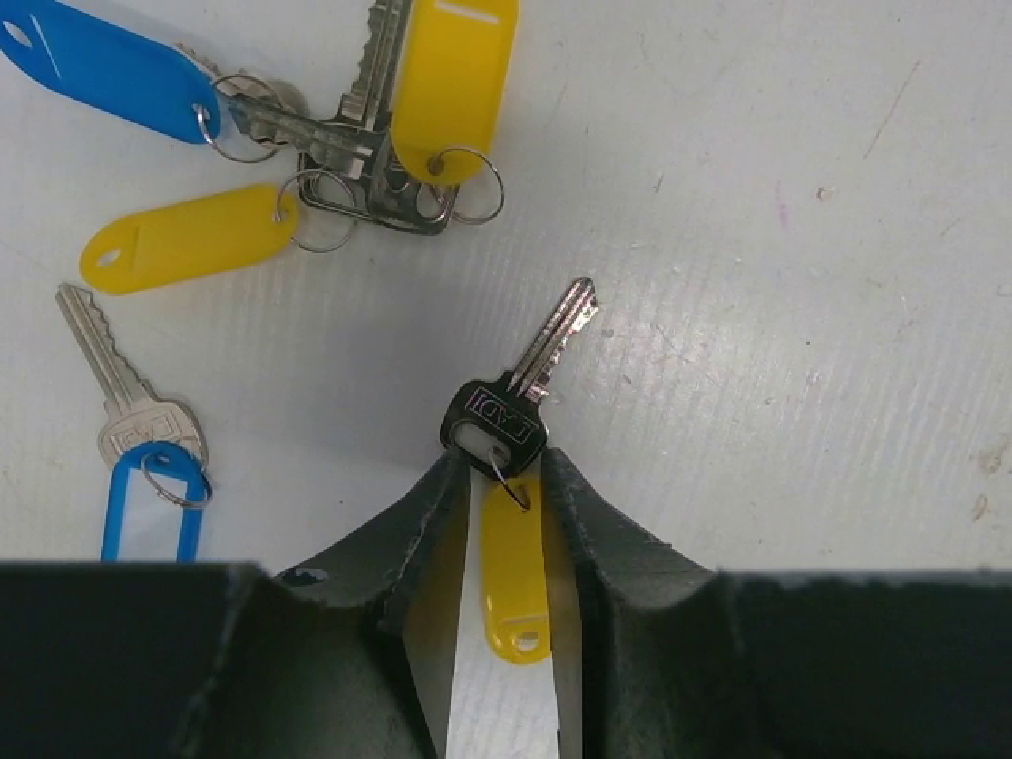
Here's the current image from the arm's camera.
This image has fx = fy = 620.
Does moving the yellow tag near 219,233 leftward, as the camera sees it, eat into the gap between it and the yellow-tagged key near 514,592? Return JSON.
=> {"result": "no"}
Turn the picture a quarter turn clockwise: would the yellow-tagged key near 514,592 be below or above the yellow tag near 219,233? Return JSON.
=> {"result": "below"}
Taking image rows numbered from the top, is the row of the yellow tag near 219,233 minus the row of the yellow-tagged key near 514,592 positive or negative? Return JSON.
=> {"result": "negative"}
